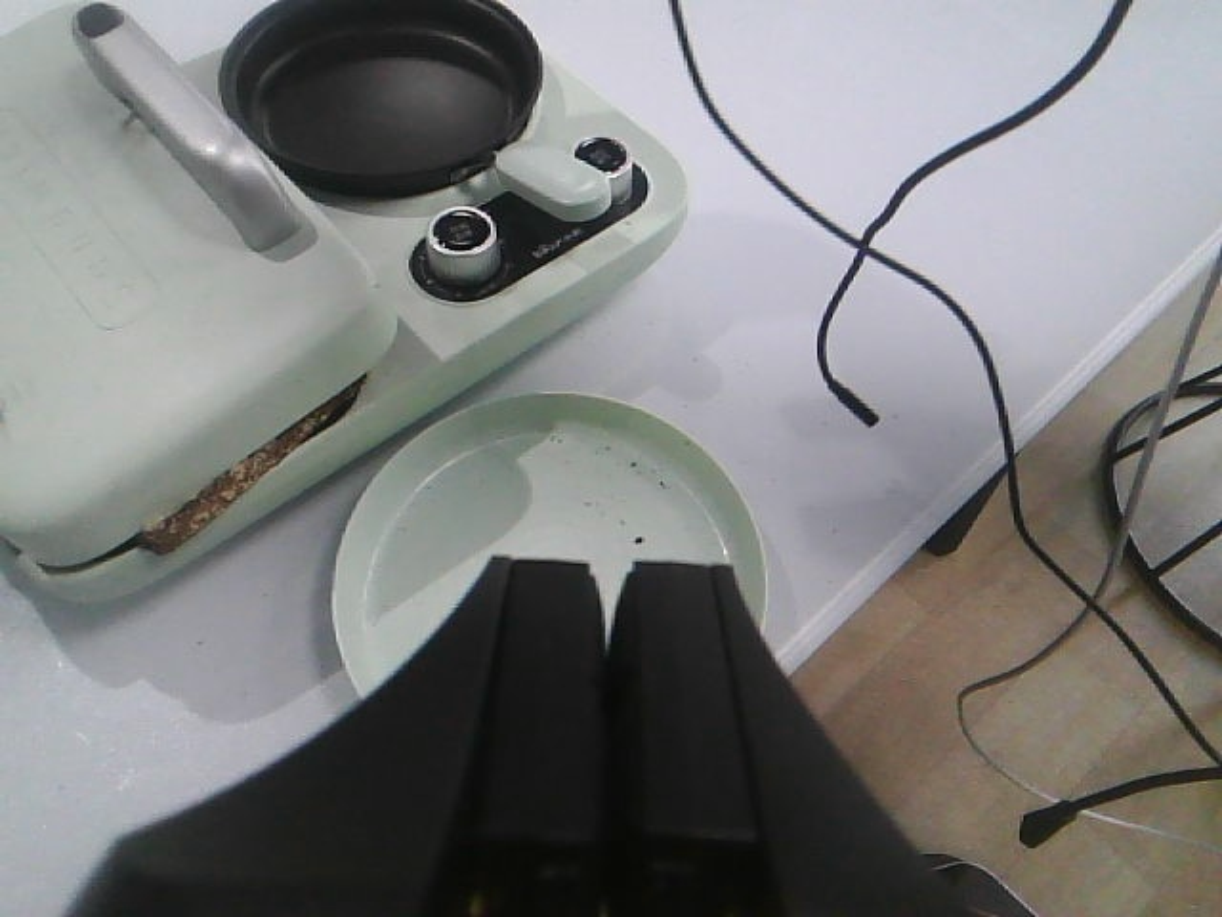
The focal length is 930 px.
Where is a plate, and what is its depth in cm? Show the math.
Location: (587, 478)
Edges: (336, 565), (736, 489)
Span in pixels = √((736 - 336)² + (565 - 489)²) = 407 px
True span ≈ 18.0 cm
Distance = focal length × true span / span in pixels = 930 × 18.0 / 407 = 41.1 cm
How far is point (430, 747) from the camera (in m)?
0.07
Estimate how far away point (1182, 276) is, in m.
0.55
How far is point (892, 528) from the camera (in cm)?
44.6
